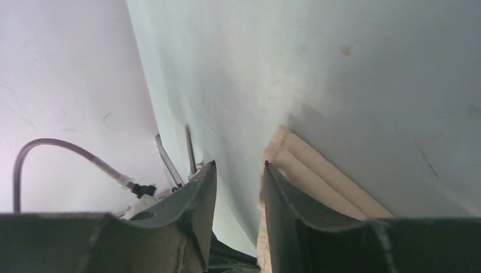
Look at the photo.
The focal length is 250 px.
- the cloth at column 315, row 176 left or right of hand: Right
